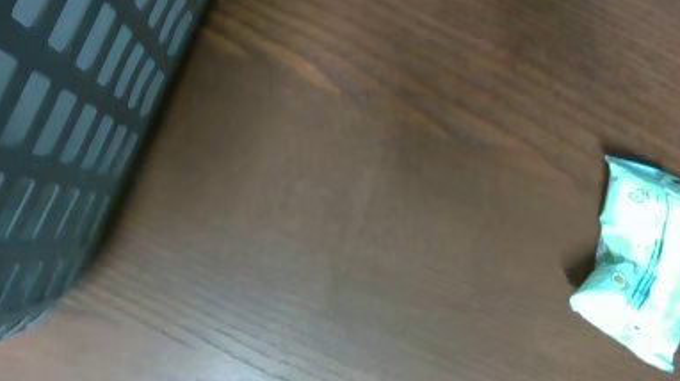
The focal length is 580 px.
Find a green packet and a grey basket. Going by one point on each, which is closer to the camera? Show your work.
Green packet: pixel (634, 298), depth ≈ 34.2 cm
Grey basket: pixel (9, 29), depth ≈ 17.5 cm
Compare the depths: 17.5 < 34.2
Closer to the camera: grey basket
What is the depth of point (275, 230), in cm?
36.3
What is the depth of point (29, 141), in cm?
21.3
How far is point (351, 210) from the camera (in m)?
0.367
